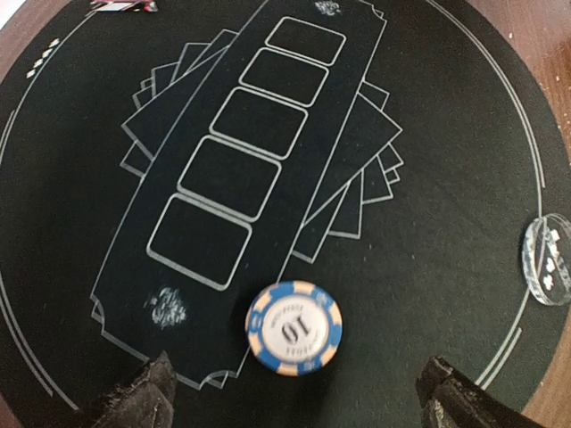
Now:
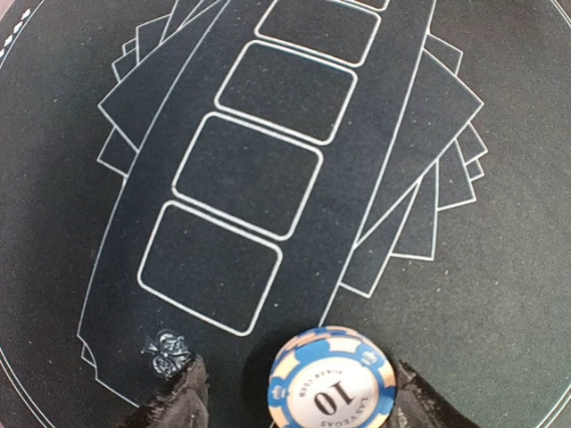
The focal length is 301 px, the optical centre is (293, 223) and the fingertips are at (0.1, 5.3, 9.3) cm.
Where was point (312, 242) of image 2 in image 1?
[273, 223]
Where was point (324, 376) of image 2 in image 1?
[289, 311]
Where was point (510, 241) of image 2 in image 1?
[423, 226]
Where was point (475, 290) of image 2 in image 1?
[395, 260]
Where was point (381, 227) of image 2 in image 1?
[320, 214]
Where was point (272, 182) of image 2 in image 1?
[246, 183]
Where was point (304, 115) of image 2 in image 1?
[270, 139]
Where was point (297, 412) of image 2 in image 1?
[269, 339]
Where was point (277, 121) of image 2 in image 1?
[251, 143]
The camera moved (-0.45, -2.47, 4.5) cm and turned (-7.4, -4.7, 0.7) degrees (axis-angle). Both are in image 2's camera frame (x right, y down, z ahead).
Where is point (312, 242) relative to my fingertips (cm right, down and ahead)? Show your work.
Same point in image 1: (273, 223)
Lens distortion: small
Corrected for the turn = (273, 223) rotated by (7.4, 4.7, -0.7) degrees = (297, 184)
Shift in y = 184 - 242 = -58 px
Pixels from centre = 184 - 223 = -39 px
Depth = (focal length * move down - pixels from centre * move ahead) / shift = (301 * (-2.47) - (-39) * 4.5) / (-58) = (-743.47 - (-175.5)) / (-58) = -567.97 / (-58) = 9.8 cm
Right of the camera = (x - centre x) * depth / focal length = (312 - 293) * 9.8 / 301 = 0.6 cm
Down from the camera = (y - centre y) * depth / focal length = (242 - 223) * 9.8 / 301 = 0.6 cm
From the fingertips = (right, down, depth) - fingertips = (0.6, 0.6, 9.8) - (0.1, 5.3, 9.3) = (0.5, -4.7, 0.5) cm
Would closing now pinch that exact spot? no
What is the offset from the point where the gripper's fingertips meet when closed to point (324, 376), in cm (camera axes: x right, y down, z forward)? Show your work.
Same point in image 1: (289, 311)
Lens distortion: too large to triangulate
Depth: about 8.1 cm
Right of the camera: about 0.9 cm
Down from the camera: about 4.5 cm
From the fingertips = (right, down, depth) - fingertips = (0.9, 4.5, 8.1) - (0.1, 5.3, 9.3) = (0.8, -0.8, -1.2) cm
Would closing now pinch that exact spot? maybe
